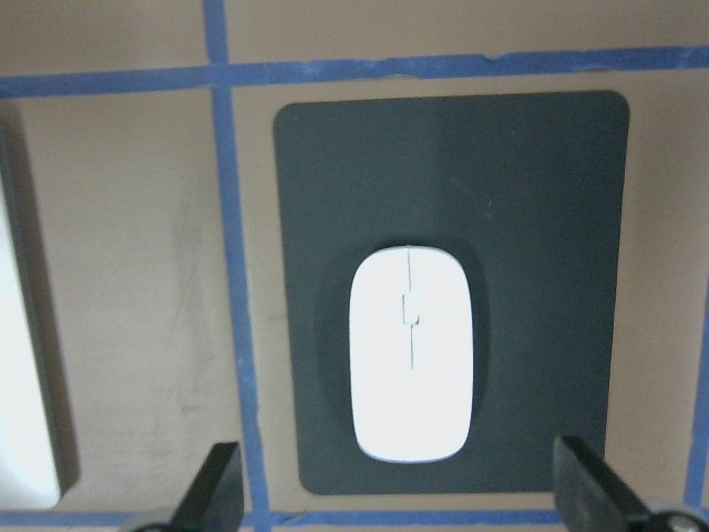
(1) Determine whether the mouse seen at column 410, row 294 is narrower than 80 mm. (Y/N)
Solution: Y
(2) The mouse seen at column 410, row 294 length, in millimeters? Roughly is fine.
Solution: 111
